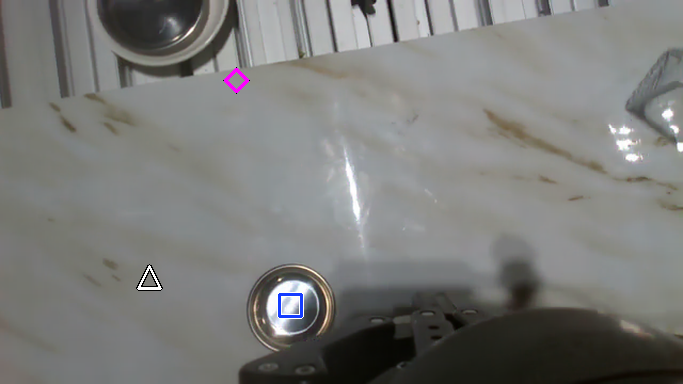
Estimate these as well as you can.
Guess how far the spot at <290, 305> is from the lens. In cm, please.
Approx. 34.4 centimetres
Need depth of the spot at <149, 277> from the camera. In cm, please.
Approx. 34.7 centimetres
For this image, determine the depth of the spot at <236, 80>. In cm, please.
Approx. 36.0 centimetres
